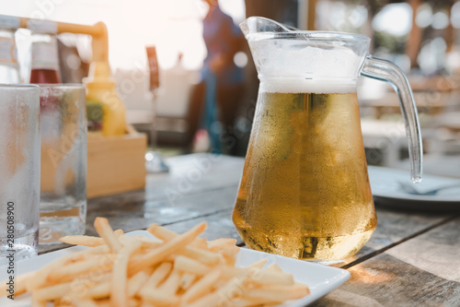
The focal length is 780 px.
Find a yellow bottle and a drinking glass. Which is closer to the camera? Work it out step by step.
Yellow bottle: pixel (107, 99), depth ≈ 105.5 cm
Drinking glass: pixel (62, 161), depth ≈ 76.8 cm
Depths: 76.8 < 105.5
Answer: drinking glass
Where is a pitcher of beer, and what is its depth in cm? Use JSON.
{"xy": [312, 144], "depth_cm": 66.2}
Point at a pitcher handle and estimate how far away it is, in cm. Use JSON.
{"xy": [405, 103], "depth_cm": 69.3}
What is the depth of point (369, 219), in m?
0.682
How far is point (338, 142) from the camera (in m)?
0.671
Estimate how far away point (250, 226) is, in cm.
67.6
